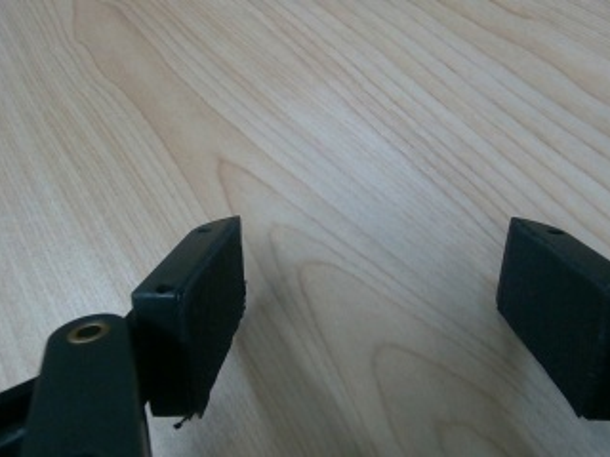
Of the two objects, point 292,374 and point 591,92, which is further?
point 591,92

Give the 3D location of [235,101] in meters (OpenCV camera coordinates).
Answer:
(-0.025, -0.045, 0.150)

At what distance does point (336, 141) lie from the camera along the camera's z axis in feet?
0.44

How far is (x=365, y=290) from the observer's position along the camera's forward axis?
0.11m

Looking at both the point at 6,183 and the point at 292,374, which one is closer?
the point at 292,374

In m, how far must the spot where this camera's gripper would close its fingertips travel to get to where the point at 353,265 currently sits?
0.003

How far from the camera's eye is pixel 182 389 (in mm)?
69

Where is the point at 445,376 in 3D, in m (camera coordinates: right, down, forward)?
(0.033, 0.035, 0.096)

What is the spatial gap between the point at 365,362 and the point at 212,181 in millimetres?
72

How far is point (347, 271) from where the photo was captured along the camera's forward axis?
113 mm

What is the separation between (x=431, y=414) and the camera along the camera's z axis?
9.3 centimetres

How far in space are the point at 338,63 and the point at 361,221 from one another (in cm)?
6.9

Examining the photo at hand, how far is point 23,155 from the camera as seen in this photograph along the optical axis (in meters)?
0.15

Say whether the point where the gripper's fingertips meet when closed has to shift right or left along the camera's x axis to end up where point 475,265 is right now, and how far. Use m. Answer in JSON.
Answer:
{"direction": "right", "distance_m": 0.030}

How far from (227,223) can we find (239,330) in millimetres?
33

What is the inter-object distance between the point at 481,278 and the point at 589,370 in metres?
0.04

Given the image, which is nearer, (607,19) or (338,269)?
(338,269)

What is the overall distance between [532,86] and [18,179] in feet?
0.58

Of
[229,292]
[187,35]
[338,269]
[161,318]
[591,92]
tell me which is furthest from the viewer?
[187,35]

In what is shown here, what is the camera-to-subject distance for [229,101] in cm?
15.0

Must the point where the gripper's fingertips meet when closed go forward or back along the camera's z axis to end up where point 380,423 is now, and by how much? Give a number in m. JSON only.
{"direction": "back", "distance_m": 0.018}

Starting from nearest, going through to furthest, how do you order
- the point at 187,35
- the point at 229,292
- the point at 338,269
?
the point at 229,292, the point at 338,269, the point at 187,35

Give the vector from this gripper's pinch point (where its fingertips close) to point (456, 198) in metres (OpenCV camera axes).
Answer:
(0.029, -0.017, 0.008)

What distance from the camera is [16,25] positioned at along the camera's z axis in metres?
0.19

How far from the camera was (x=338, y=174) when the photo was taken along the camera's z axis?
129 millimetres

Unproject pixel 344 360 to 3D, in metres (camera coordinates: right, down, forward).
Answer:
(0.010, 0.033, 0.101)

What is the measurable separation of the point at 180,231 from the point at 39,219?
0.153 ft
